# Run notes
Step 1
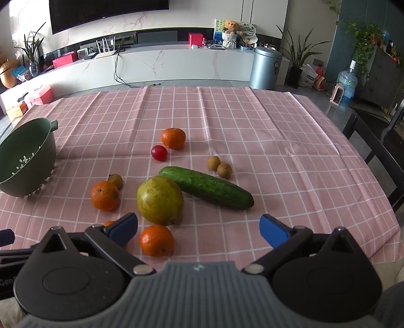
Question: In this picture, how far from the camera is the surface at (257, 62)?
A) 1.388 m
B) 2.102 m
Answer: A)

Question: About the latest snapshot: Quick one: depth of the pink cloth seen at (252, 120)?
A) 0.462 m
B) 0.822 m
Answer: A)

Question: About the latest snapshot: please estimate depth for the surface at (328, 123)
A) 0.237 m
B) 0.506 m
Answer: B)

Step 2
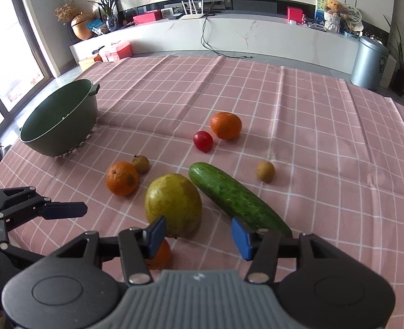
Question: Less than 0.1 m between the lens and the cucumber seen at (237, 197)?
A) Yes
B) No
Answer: B)

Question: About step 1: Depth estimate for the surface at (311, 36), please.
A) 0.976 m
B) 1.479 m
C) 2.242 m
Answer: B)

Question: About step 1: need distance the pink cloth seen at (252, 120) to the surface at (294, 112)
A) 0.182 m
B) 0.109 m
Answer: A)

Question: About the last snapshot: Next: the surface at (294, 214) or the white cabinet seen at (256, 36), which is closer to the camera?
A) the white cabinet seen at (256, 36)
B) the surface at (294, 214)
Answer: B)

